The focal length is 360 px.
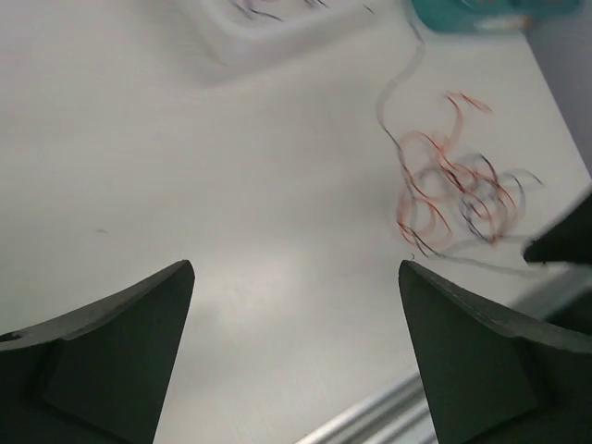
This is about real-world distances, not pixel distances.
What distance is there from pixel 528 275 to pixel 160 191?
21.59 inches

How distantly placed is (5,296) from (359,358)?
0.357 metres

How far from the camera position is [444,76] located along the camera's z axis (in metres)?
0.585

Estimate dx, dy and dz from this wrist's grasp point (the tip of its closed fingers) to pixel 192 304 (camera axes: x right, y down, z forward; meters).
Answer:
(-0.105, 0.061, 0.217)

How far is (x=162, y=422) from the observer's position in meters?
0.335

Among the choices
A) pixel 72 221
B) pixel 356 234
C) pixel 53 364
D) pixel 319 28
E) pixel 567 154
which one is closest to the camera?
pixel 53 364

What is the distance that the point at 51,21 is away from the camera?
0.374 m

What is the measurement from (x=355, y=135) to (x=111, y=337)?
44.8 centimetres

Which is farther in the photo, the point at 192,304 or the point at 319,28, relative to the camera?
the point at 319,28

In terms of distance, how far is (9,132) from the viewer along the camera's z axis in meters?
0.339

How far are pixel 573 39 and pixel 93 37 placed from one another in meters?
0.826

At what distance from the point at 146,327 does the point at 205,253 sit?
28.2cm

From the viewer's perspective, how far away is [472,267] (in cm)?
51.9

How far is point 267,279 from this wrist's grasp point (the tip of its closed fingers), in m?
0.257

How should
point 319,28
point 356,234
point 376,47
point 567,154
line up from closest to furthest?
point 356,234, point 319,28, point 376,47, point 567,154

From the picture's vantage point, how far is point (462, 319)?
9.3 cm

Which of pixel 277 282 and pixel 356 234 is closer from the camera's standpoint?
pixel 277 282

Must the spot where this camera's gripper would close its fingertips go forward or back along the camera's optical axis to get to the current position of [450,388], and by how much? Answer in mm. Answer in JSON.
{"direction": "back", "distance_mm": 49}

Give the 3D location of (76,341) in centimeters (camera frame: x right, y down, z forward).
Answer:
(-4.5, 2.3, 7.3)

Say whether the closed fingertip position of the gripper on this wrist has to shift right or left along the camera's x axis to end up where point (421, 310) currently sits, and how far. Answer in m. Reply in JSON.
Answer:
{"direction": "right", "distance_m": 0.044}

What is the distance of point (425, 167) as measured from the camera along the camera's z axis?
1.726 feet

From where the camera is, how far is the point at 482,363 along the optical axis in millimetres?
83

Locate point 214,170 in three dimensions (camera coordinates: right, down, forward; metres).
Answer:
(-0.094, -0.064, 0.405)

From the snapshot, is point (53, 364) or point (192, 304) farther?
point (192, 304)

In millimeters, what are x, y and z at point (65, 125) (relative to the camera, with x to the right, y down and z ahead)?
(-233, -102, 358)

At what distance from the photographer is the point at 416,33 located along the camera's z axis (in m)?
0.583

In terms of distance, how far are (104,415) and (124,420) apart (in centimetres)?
1.1
